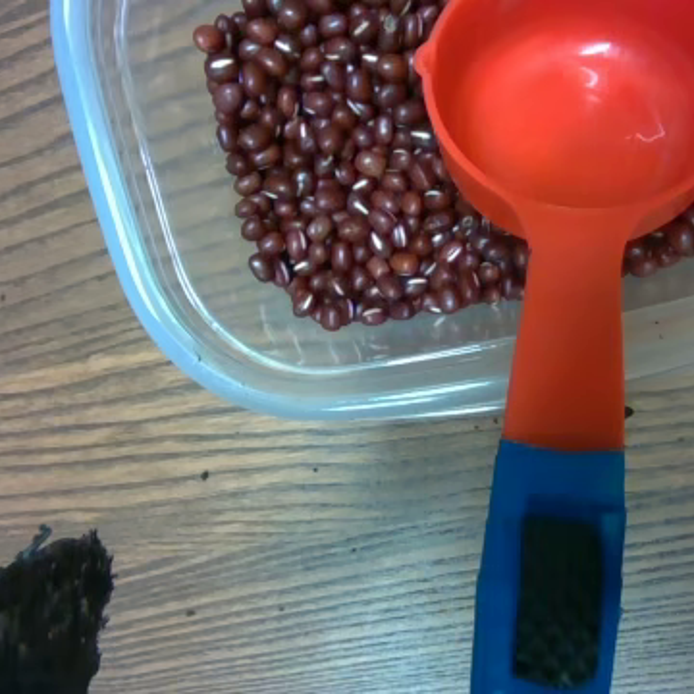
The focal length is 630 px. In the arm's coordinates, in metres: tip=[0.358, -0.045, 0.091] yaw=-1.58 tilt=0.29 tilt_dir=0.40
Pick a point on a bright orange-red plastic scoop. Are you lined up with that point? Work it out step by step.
Bright orange-red plastic scoop: at (592, 95)
Where the gripper would land: (458, 409)
Error right in the image ≈ 0.030 m
Error up in the image ≈ 0.082 m
Image right, in the arm's axes = (cos(yaw), sin(yaw)) = (cos(-1.58), sin(-1.58)) = (-0.009, -1.000)
Image up, in the arm's axes = (-sin(yaw), cos(yaw)) = (1.000, -0.009)
Move = error right × image right + error up × image up = 0.030 × (-0.009, -1.000) + 0.082 × (1.000, -0.009) = (0.082, -0.031) m
New position = tip + move = (0.358, -0.045) + (0.082, -0.031) = (0.440, -0.076) m
Length of the move = √(0.082² + (-0.031)²) = 0.088 m
Lined up (within 0.02 m)? 0.088 ≥ 0.02, so no
